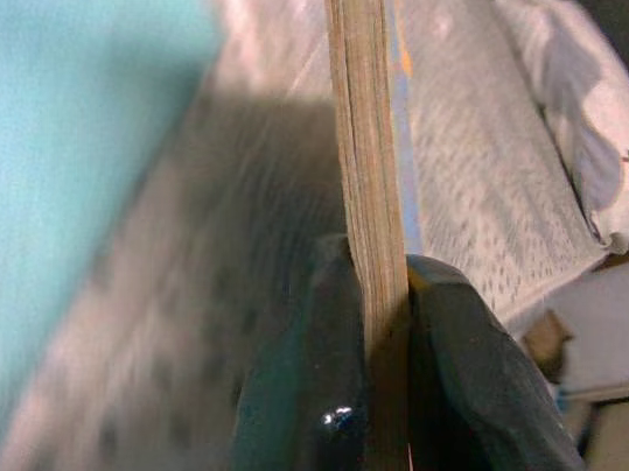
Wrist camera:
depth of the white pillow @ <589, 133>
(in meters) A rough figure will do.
Roughly 0.71 meters from the viewpoint.
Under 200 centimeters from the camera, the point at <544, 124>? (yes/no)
Yes.
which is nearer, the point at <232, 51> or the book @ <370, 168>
The closer one is the book @ <370, 168>.
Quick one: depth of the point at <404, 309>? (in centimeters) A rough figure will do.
Close to 8 centimeters.
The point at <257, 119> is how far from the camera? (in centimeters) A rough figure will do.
Close to 18 centimeters.
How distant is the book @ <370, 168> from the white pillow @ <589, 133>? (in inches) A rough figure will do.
roughly 30 inches
